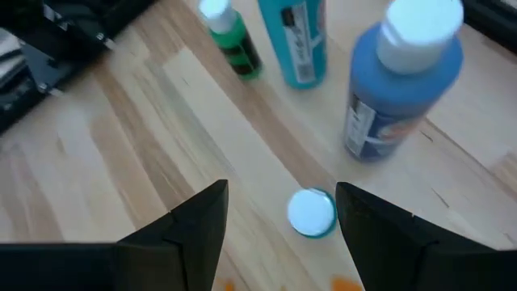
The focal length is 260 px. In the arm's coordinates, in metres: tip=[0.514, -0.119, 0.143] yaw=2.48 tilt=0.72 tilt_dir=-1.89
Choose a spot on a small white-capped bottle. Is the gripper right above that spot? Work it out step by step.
Small white-capped bottle: pixel (312, 213)
Going straight down, the gripper lands at: (302, 204)
Gap right in the picture ≈ 0.006 m
Gap up in the picture ≈ -0.006 m
Picture right, in the arm's axes = (cos(yaw), sin(yaw)) = (cos(2.48), sin(2.48)) = (-0.789, 0.614)
Picture up, in the arm's axes = (-sin(yaw), cos(yaw)) = (-0.614, -0.789)
Move = gap right × picture right + gap up × picture up = 0.006 × (-0.789, 0.614) + (-0.006) × (-0.614, -0.789) = (-0.001, 0.008) m
Target = tip + move = (0.514, -0.119) + (-0.001, 0.008) = (0.513, -0.111) m
Distance to move = √((-0.001)² + 0.008²) = 0.008 m
Lined up (within 0.02 m)? 0.008 < 0.02, so yes
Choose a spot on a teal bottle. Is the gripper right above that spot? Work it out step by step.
Teal bottle: pixel (292, 40)
Going straight down, the gripper lands at: (302, 204)
Gap right in the picture ≈ -0.003 m
Gap up in the picture ≈ 0.128 m
Picture right, in the arm's axes = (cos(yaw), sin(yaw)) = (cos(2.48), sin(2.48)) = (-0.789, 0.614)
Picture up, in the arm's axes = (-sin(yaw), cos(yaw)) = (-0.614, -0.789)
Move = gap right × picture right + gap up × picture up = -0.003 × (-0.789, 0.614) + 0.128 × (-0.614, -0.789) = (-0.076, -0.103) m
Target = tip + move = (0.514, -0.119) + (-0.076, -0.103) = (0.438, -0.222) m
Distance to move = √((-0.076)² + (-0.103)²) = 0.128 m
Lined up (within 0.02 m)? 0.128 ≥ 0.02, so no
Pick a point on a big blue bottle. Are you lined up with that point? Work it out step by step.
Big blue bottle: pixel (401, 89)
Going straight down, the gripper lands at: (302, 204)
Gap right in the picture ≈ 0.054 m
Gap up in the picture ≈ 0.048 m
Picture right, in the arm's axes = (cos(yaw), sin(yaw)) = (cos(2.48), sin(2.48)) = (-0.789, 0.614)
Picture up, in the arm's axes = (-sin(yaw), cos(yaw)) = (-0.614, -0.789)
Move = gap right × picture right + gap up × picture up = 0.054 × (-0.789, 0.614) + 0.048 × (-0.614, -0.789) = (-0.072, -0.005) m
Target = tip + move = (0.514, -0.119) + (-0.072, -0.005) = (0.442, -0.124) m
Distance to move = √((-0.072)² + (-0.005)²) = 0.072 m
Lined up (within 0.02 m)? 0.072 ≥ 0.02, so no
